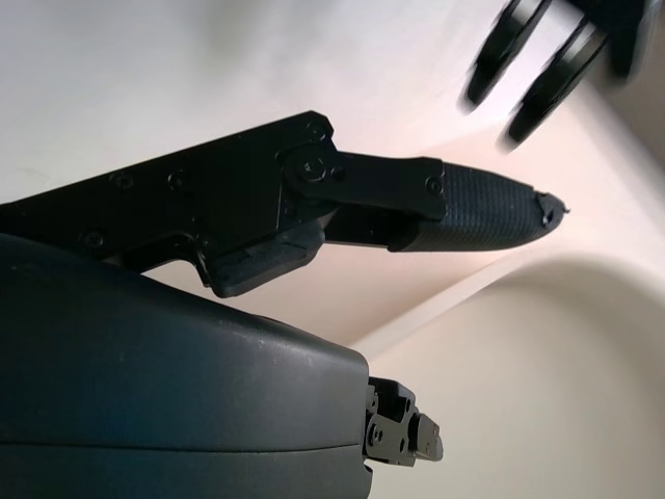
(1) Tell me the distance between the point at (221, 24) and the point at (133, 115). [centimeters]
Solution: 9.2 cm.
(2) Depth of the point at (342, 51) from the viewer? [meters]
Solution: 0.364 m.
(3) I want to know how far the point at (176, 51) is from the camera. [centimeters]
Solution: 27.3 cm.
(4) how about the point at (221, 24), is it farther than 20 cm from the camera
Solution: Yes.
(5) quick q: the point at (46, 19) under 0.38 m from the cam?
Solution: Yes.
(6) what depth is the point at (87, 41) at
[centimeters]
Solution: 23.5 cm.
